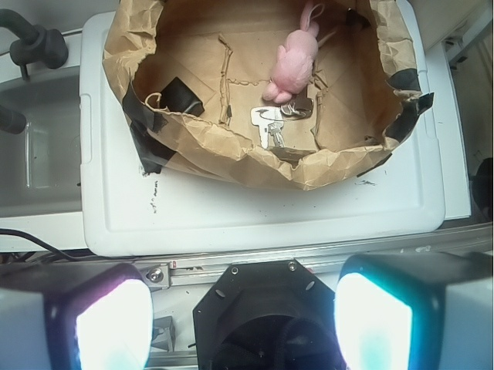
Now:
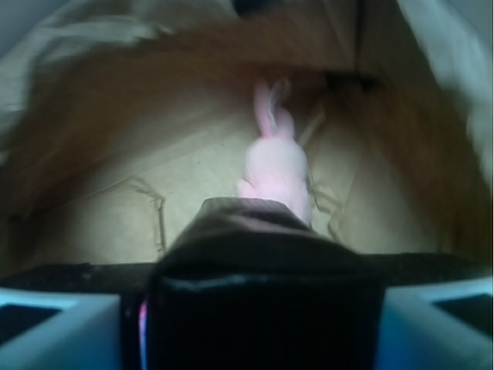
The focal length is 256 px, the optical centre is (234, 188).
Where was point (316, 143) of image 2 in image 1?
[326, 51]
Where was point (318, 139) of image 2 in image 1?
[328, 49]
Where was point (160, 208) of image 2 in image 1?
[229, 55]
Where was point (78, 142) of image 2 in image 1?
[200, 0]
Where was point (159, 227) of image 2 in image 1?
[225, 65]
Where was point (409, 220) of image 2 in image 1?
[360, 107]
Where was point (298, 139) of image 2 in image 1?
[318, 41]
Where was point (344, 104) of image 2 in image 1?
[351, 35]
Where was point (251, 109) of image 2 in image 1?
[298, 17]
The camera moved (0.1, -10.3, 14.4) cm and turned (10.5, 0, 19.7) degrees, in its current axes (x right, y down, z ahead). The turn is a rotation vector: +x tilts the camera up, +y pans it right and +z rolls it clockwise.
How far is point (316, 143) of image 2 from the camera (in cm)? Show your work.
Same point in image 1: (326, 51)
Lens distortion: too large to triangulate
Depth by eye: about 17.2 cm
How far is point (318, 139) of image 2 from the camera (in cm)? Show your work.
Same point in image 1: (328, 49)
Lens distortion: too large to triangulate
Depth by eye: about 17.2 cm
